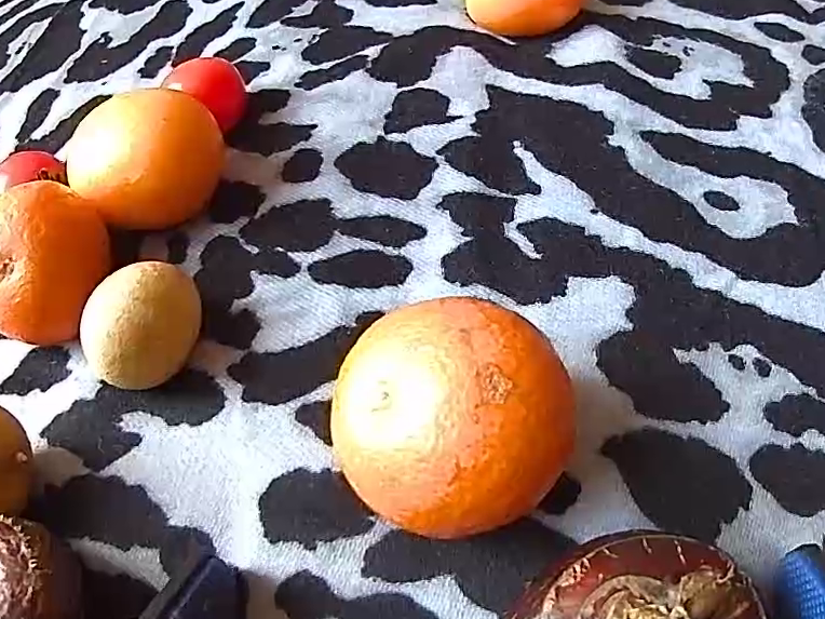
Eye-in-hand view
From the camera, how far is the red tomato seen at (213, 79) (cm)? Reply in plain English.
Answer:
In camera coordinates, the red tomato seen at (213, 79) has a depth of 16.4 centimeters.
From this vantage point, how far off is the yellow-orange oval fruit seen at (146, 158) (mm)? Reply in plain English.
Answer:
The range from the camera to the yellow-orange oval fruit seen at (146, 158) is 135 millimeters.
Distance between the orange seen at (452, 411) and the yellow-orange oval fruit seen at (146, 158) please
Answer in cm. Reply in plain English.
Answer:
A straight line from the orange seen at (452, 411) to the yellow-orange oval fruit seen at (146, 158) would be 10.3 centimeters long.
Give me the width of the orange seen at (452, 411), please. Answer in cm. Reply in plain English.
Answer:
For the orange seen at (452, 411), the width is 3.9 centimeters.
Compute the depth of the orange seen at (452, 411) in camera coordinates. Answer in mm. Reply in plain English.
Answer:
In camera coordinates, the orange seen at (452, 411) has a depth of 93 millimeters.
